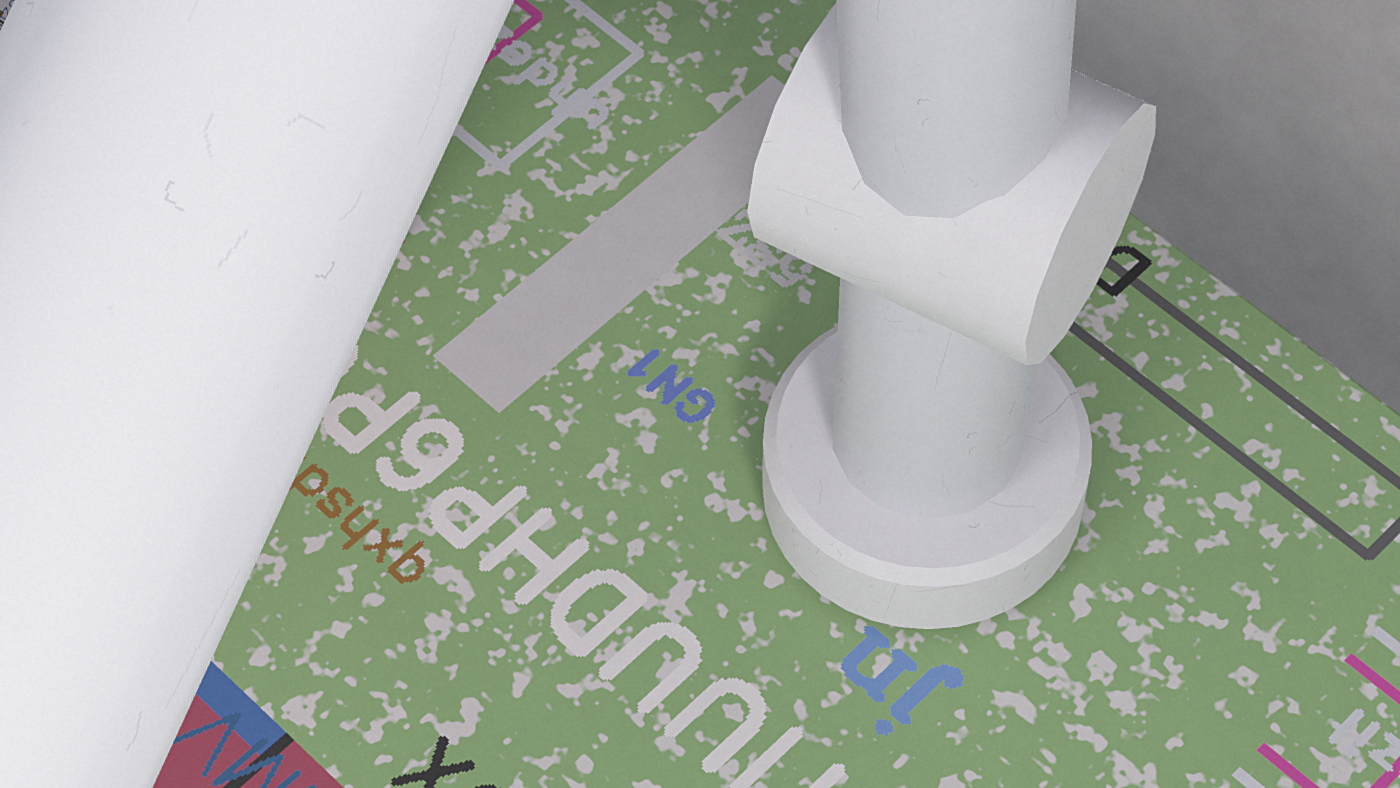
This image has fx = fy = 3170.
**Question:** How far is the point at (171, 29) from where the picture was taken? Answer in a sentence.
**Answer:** The depth is 38.7 cm.

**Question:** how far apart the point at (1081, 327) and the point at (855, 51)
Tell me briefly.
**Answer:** About 27.7 cm apart.

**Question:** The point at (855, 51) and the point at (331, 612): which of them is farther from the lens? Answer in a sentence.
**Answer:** That's the point at (331, 612).

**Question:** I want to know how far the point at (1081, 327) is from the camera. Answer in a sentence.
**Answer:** It's roughly 101.6 cm from the lens.

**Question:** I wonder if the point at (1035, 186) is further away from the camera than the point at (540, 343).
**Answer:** no

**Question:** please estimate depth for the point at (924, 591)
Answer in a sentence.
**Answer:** Its depth is about 93.5 cm.

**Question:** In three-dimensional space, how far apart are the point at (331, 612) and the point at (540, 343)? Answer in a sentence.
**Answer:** They're about 11.4 cm apart.

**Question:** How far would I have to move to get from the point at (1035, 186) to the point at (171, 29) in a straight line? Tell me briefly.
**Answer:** Best guess: 43.6 cm.

